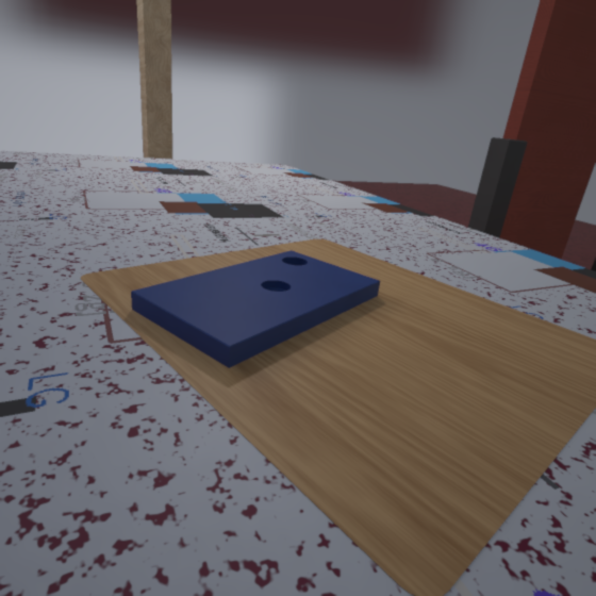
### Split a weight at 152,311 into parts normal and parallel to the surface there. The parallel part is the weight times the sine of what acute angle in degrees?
89

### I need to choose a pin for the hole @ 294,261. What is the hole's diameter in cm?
1.8

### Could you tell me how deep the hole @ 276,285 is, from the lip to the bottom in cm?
0.5

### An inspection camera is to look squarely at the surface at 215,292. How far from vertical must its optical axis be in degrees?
0

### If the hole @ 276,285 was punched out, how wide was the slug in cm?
1.8

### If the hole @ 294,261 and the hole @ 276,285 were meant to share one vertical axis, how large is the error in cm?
5.1

